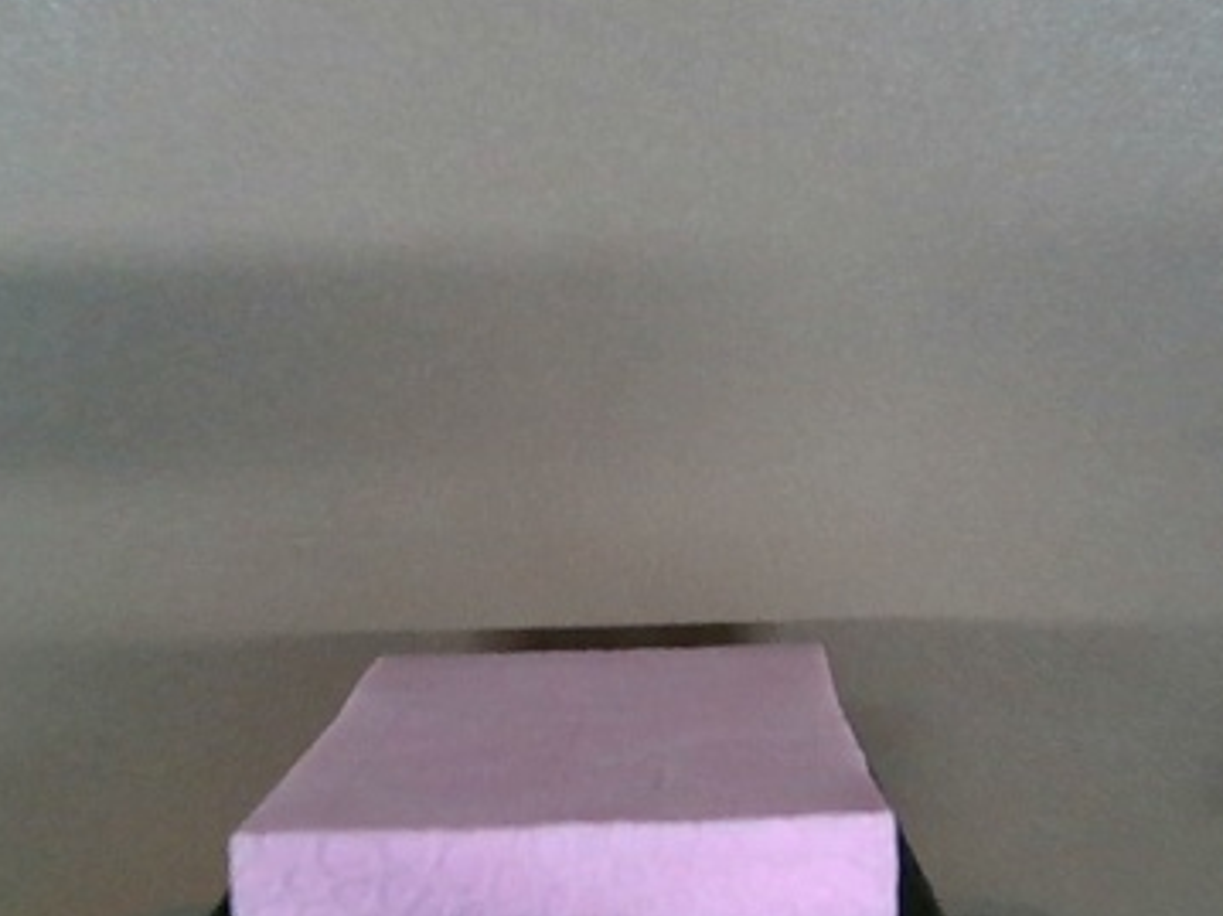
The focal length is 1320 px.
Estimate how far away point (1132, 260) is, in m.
0.181
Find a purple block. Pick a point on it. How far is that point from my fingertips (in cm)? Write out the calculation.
Where the fingertips would meet: at (594, 815), depth ≈ 16.4 cm
Purple block: at (556, 893), depth ≈ 11.1 cm
Ahead = object depth - fingertip depth = 11.1 - 16.4 = -5.3 cm
Right of the fingertips ≈ 0.0 cm
Down from the fingertips ≈ -1.3 cm
Distance = √(ahead² + right² + down²) = √((-5.3)² + 0.0² + (-1.3)²) = 5.5 cm
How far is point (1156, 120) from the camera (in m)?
0.178
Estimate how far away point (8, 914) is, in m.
0.198
